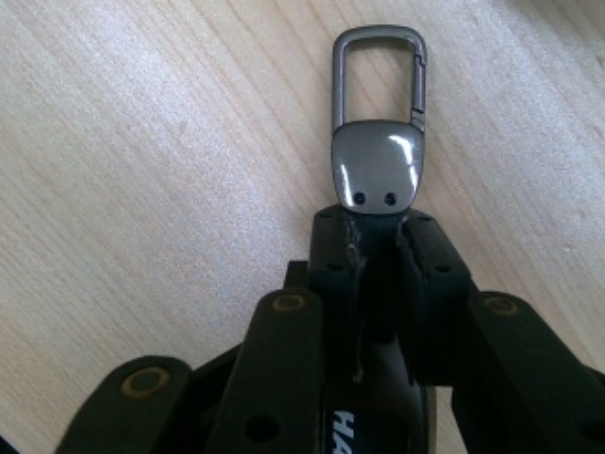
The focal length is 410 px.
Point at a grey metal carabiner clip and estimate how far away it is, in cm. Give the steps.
Position in the image: (380, 112)
Edges: (334, 118), (424, 120)
Apparent size = √((424 − 334)² + (120 − 118)²) = 90 px
Physical size ≈ 2.2 cm
Depth = focal length × physical size ÷ apparent size = 410 × 2.2 ÷ 90 = 10.0 cm
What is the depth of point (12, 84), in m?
0.101
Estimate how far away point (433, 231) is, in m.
0.081
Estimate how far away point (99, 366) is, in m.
0.118
